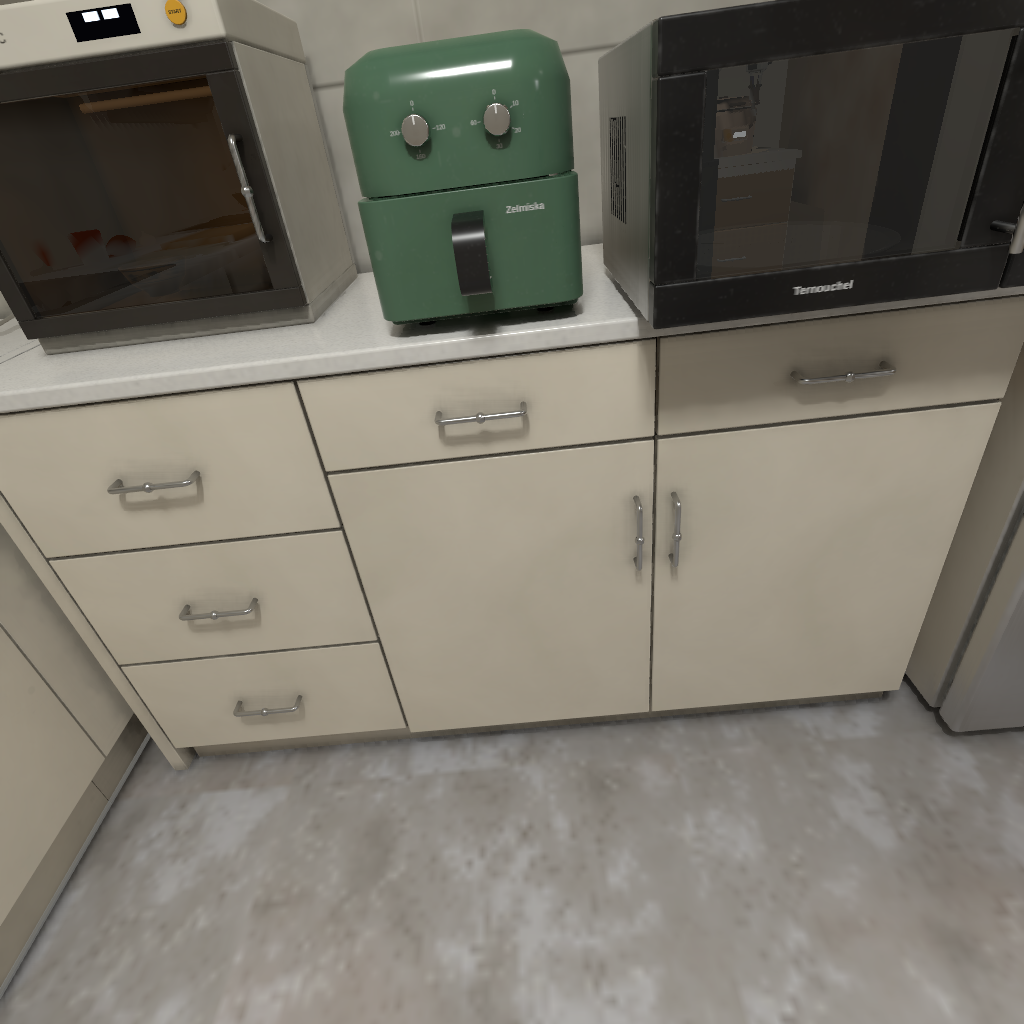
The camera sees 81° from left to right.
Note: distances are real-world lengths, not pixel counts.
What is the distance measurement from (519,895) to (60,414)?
1041 millimetres

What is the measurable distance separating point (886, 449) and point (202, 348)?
1026 mm

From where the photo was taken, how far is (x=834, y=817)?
1069 mm

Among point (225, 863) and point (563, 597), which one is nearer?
point (563, 597)

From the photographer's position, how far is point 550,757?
1234 mm

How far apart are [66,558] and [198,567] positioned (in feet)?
0.690

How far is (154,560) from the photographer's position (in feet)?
3.185

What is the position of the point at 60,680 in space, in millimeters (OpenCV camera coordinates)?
(-825, 308, 1084)

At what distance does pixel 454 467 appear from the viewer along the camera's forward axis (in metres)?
0.887

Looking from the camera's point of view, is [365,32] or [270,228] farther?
[365,32]

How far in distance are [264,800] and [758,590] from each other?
106.3 centimetres

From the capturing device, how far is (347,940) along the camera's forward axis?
0.991 meters

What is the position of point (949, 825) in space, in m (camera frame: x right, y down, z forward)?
(0.764, 0.547, 1.036)

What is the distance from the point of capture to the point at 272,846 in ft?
3.745

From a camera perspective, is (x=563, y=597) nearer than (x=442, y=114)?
No

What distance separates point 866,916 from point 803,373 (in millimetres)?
853

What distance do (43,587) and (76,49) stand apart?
84.1 cm

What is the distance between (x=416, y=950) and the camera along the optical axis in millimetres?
968

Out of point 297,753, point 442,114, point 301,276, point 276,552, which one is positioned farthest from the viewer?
point 297,753

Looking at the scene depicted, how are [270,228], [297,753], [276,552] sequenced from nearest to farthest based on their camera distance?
[270,228] < [276,552] < [297,753]

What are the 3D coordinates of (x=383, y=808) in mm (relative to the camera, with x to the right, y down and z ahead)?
(-256, 590, 1181)

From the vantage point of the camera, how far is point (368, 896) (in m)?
1.046

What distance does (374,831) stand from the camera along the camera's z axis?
1.144 metres
